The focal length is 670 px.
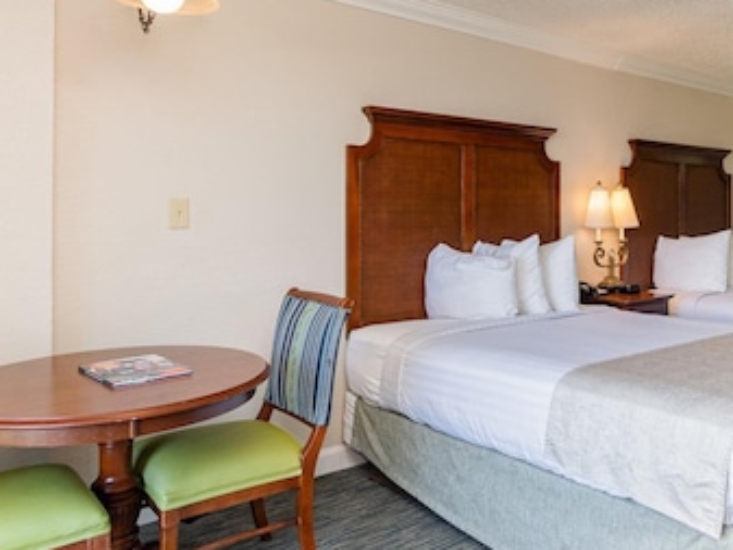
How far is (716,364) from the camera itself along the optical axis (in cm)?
226

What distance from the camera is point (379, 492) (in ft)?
10.5

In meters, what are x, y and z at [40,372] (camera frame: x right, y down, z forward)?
(-0.98, 0.29, 2.33)

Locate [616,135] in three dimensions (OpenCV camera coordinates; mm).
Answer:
(1767, -979, 4472)

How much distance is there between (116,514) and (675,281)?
3673 millimetres

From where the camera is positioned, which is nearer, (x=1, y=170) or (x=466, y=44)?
(x=1, y=170)

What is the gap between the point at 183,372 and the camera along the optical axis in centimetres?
225

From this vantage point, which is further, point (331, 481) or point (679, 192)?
point (679, 192)

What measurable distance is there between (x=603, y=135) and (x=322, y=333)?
2845 millimetres

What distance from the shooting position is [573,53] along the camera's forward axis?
4137 mm

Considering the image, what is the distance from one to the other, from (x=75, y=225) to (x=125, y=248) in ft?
0.66

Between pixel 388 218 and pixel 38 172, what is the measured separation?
155 centimetres

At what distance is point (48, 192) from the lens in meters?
2.63

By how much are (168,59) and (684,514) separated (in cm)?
254

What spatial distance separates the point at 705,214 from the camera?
5.11 meters

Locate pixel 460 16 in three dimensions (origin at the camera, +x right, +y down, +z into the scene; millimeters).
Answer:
(520, -1439, 3588)

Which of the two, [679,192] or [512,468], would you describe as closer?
[512,468]

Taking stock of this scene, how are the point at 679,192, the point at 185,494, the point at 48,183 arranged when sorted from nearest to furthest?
the point at 185,494
the point at 48,183
the point at 679,192

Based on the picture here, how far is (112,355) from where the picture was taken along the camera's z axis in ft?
8.49

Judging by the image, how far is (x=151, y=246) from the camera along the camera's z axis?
2.93 m

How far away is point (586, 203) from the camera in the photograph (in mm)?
4320

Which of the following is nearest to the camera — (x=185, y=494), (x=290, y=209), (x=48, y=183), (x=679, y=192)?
(x=185, y=494)

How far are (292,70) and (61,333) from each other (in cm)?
146
